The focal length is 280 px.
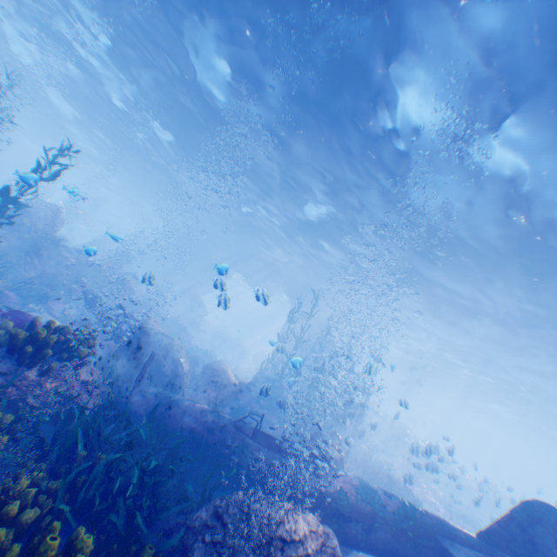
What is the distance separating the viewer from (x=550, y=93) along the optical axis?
7324 mm

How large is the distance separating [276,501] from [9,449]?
169 inches

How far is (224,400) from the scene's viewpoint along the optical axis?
476 inches

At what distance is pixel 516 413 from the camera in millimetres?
36500

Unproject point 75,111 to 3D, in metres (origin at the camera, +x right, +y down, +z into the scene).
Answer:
(-17.59, -14.43, 24.11)

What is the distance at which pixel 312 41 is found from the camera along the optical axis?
363 inches

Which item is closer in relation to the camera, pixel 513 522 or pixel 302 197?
pixel 513 522

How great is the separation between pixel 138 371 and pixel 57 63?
21843 millimetres

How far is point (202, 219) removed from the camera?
3256 cm

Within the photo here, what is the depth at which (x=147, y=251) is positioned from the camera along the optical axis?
111 feet

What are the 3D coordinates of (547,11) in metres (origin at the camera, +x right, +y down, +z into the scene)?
(5.96, -5.90, 6.16)

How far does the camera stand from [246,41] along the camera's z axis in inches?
409

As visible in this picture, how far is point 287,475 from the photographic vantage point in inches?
250

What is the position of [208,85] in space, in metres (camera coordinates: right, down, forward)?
(-3.36, -9.25, 13.36)

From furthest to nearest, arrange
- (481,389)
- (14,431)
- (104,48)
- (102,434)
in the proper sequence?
(481,389), (104,48), (102,434), (14,431)

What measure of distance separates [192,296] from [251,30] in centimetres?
2678

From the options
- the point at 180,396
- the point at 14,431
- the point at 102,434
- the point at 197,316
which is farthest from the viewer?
the point at 197,316

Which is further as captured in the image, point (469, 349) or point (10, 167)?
point (10, 167)

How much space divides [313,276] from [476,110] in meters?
22.0

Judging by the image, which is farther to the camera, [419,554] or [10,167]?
[10,167]

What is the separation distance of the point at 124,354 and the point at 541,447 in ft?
220

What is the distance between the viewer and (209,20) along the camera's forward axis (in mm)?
10422

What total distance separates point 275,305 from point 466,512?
4130cm
